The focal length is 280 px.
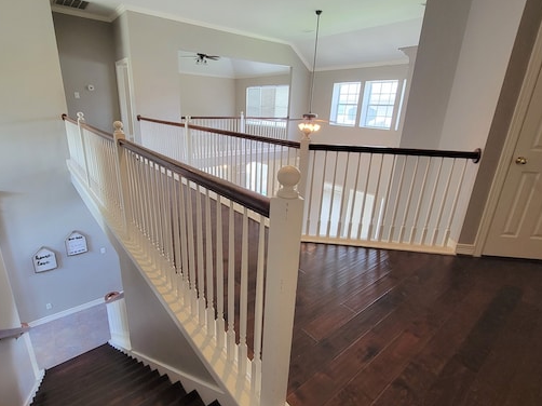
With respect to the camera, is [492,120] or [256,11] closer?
[492,120]

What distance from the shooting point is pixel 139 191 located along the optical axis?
2.05 meters

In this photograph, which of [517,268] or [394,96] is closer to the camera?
[517,268]

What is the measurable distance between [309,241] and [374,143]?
5.54 metres

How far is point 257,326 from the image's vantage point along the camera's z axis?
1.13 metres

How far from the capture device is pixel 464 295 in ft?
6.78

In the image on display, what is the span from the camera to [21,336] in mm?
2553

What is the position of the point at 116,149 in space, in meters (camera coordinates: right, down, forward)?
(-1.25, -0.43, 2.16)

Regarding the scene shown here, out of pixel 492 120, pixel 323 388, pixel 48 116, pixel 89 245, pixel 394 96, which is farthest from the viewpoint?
pixel 394 96

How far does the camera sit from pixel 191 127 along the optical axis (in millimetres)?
3964

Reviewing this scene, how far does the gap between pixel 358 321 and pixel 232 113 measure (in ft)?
32.5

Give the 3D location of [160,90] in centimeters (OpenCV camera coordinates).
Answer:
(-221, -223, 534)

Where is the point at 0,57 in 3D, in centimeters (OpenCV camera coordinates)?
(-411, -220, 393)

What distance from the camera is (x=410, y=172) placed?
10.8 ft

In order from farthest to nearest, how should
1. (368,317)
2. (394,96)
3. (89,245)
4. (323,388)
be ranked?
(394,96) > (89,245) > (368,317) > (323,388)

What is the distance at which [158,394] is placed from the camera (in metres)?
2.12

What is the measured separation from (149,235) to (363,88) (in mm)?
6887

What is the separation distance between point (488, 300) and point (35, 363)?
4.40 meters

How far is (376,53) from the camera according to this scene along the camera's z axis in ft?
21.4

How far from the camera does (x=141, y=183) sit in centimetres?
198

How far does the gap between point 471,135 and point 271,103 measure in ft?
25.7

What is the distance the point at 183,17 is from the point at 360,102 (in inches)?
182

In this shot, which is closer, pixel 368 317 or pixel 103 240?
pixel 368 317
